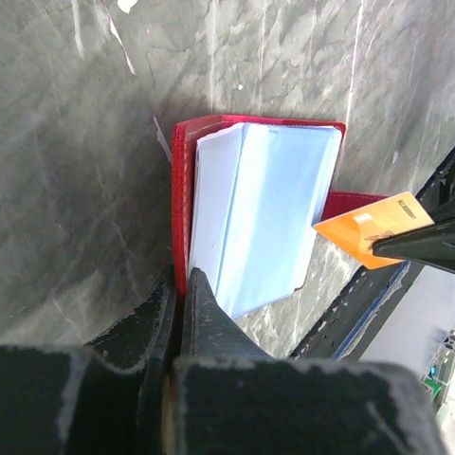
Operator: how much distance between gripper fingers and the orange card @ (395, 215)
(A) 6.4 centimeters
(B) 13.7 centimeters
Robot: (B) 13.7 centimeters
